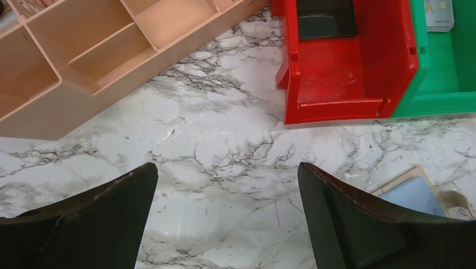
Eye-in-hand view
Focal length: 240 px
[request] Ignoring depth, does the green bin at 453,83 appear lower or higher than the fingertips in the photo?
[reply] In the photo, the green bin at 453,83 appears higher than the fingertips.
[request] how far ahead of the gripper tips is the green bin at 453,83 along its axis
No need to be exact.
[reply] That'd be 16 cm.
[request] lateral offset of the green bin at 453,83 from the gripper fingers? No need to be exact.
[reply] Something like 28 cm right.
